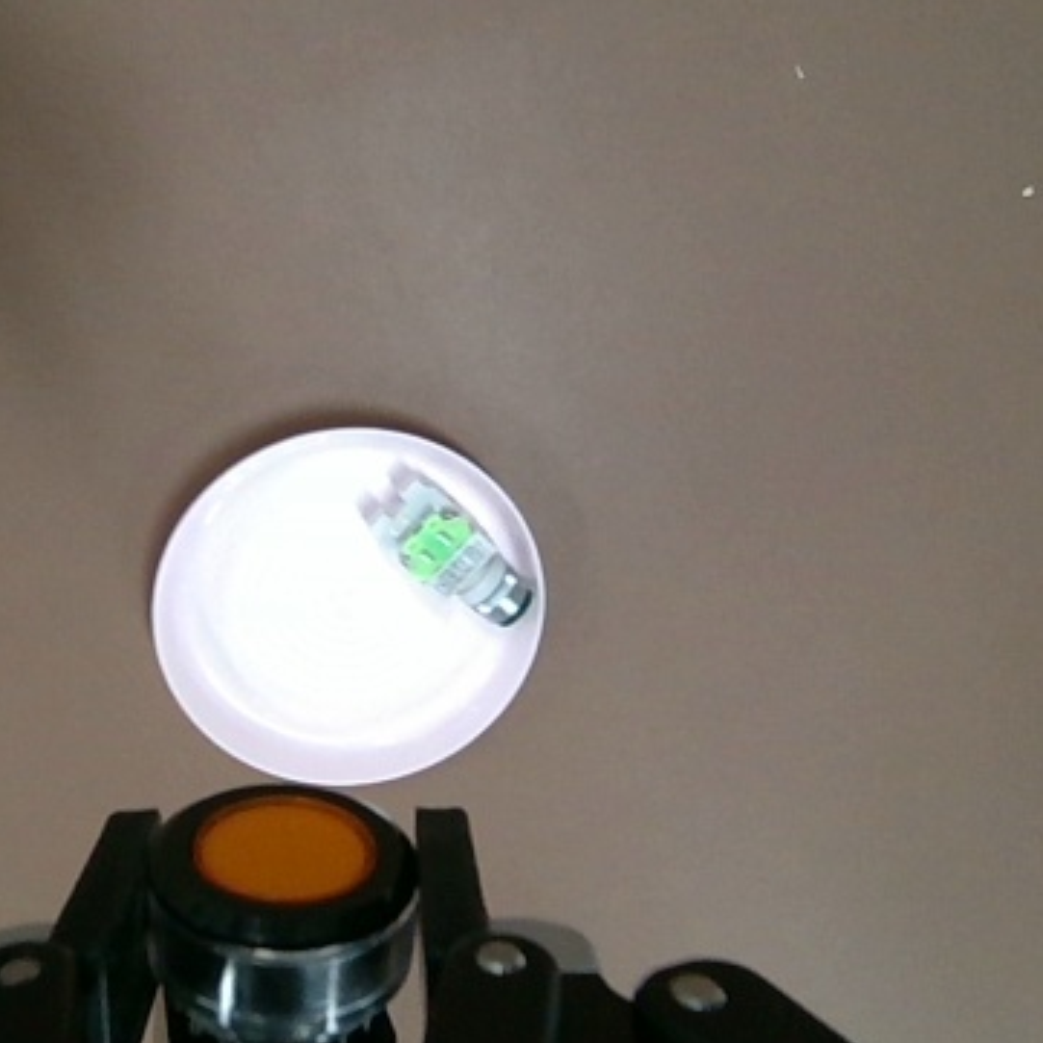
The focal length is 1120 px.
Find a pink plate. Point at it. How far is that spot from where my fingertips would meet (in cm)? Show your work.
Where the fingertips would meet: at (285, 868), depth ≈ 16.4 cm
Pink plate: at (296, 631), depth ≈ 54.2 cm
Ahead = object depth - fingertip depth = 54.2 - 16.4 = 37.8 cm
Right of the fingertips ≈ -2.0 cm
Down from the fingertips ≈ 2.3 cm
Distance = √(ahead² + right² + down²) = √(37.8² + (-2.0)² + 2.3²) = 37.9 cm
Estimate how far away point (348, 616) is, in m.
0.543
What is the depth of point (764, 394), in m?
0.533
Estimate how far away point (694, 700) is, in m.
0.581
